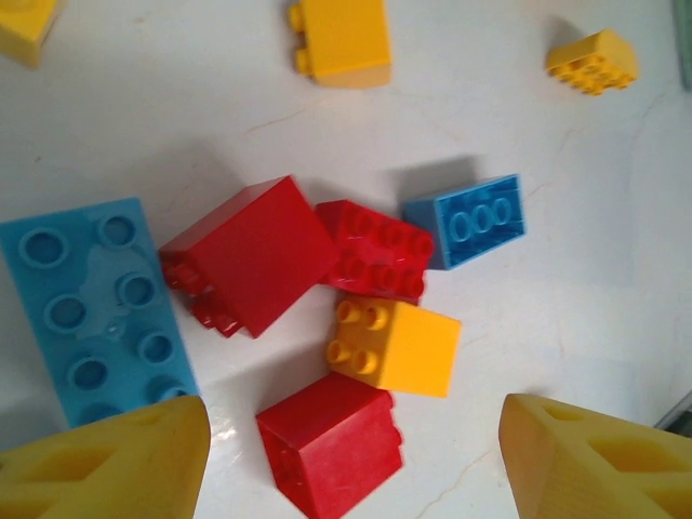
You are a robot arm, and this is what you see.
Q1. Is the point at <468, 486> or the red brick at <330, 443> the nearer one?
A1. the red brick at <330, 443>

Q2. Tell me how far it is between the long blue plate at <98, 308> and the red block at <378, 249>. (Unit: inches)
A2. 3.7 inches

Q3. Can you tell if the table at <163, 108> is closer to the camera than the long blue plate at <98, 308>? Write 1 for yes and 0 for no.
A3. 0

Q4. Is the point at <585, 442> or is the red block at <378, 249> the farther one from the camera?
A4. the red block at <378, 249>

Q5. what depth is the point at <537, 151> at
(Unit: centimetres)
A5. 26.7 centimetres

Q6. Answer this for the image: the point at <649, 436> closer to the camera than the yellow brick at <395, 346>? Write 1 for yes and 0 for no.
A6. 1

